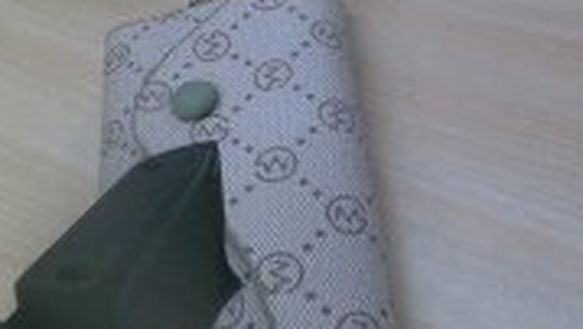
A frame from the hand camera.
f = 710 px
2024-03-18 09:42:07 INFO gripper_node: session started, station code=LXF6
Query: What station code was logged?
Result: The logged station code is LXF6.
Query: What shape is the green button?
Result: The green button is round.
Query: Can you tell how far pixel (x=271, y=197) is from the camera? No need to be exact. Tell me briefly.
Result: Maybe 142 millimeters.
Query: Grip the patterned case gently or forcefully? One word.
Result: Gently
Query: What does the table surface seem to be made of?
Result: It seems to be made of light wood or a wood-look laminate.
